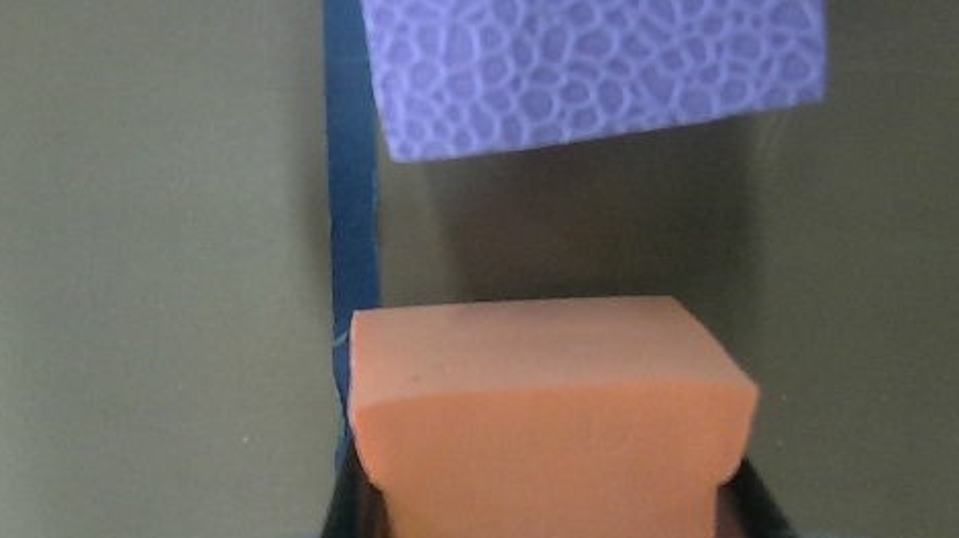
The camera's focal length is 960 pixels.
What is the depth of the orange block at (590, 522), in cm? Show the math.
Physical size: about 4.7 cm
Endpoints: (388, 522), (713, 522)
Size in pixels = 713 - 388 = 325 px
Distance = focal length * physical size / size in pixels = 960 * 4.7 / 325 = 13.9 cm
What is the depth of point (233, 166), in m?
0.193
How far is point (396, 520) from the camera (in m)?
0.138
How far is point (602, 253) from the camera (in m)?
0.198
